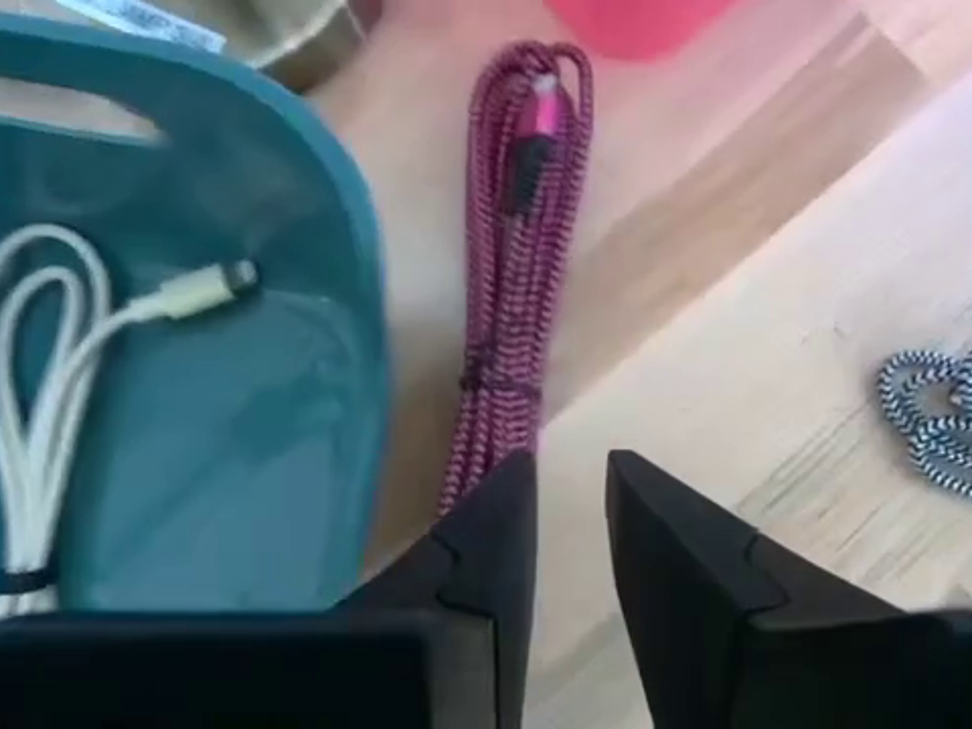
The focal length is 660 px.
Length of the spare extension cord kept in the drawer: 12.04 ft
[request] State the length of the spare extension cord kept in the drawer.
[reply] 12.04 ft
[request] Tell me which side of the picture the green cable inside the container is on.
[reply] The cable inside the container is white, not green, and it is on the left side.
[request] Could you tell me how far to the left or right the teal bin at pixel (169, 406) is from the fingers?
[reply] 9.7 cm left
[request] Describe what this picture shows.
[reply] A dark two-fingered gripper is above a light wooden surface with a bundled pink and black braided cable, a teal container holding a white cable, a black and white braided cord, and parts of a metallic object and a pink object at the top.
